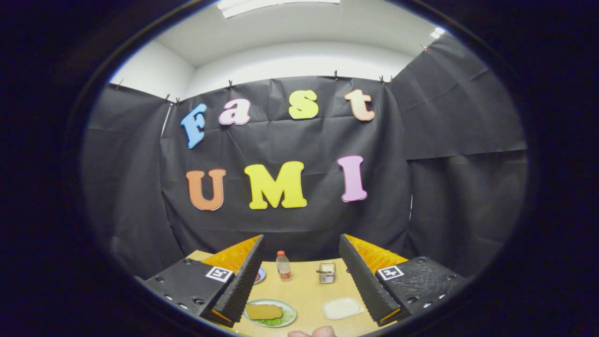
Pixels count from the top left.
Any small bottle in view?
Yes.

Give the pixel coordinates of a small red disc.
This photo doesn't show any small red disc.

